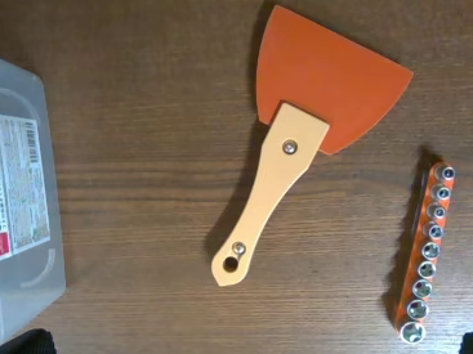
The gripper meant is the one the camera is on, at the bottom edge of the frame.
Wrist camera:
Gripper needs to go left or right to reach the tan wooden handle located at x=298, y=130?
The answer is right.
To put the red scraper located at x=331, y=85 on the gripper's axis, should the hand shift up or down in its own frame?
It's up in the gripper's frame.
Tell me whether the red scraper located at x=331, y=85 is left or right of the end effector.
From what I can see, right.
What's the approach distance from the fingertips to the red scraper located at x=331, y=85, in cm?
I'd say 20.4 centimeters.
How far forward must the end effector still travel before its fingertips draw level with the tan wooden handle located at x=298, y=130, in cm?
Approximately 19.4 centimeters.
